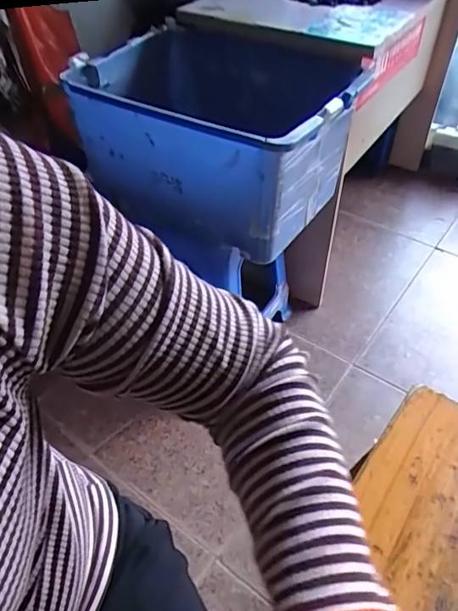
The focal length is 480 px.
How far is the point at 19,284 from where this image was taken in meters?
0.19

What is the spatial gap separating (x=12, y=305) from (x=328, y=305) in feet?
4.51

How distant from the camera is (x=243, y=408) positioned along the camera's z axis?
0.965 feet

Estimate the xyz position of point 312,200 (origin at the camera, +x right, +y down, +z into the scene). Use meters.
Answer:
(0.177, -0.222, 1.008)

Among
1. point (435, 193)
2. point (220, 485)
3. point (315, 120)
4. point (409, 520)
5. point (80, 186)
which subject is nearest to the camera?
point (80, 186)

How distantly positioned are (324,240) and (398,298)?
1.031 feet

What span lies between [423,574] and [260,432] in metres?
0.13

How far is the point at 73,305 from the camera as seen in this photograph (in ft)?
0.68

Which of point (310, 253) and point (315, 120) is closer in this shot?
point (315, 120)

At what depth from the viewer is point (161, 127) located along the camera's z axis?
81.4 centimetres

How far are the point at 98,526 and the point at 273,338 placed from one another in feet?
0.76

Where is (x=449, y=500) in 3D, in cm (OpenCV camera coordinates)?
(14.7, 13.0, 31.8)

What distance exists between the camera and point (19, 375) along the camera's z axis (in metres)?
0.20

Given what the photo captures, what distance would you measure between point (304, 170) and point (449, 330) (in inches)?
31.25

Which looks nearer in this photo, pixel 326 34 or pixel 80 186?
pixel 80 186

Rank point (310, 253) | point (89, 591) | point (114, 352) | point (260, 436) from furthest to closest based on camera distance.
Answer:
point (310, 253) > point (89, 591) > point (260, 436) > point (114, 352)

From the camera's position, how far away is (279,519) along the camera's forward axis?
0.24 meters

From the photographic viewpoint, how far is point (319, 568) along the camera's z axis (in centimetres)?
22.2

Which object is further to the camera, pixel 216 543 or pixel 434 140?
pixel 434 140

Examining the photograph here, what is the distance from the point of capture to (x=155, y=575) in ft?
1.30

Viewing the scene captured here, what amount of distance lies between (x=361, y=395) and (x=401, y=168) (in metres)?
1.06

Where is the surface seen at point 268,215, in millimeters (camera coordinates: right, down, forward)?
(69, -157, 838)

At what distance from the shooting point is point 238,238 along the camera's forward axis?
919 mm
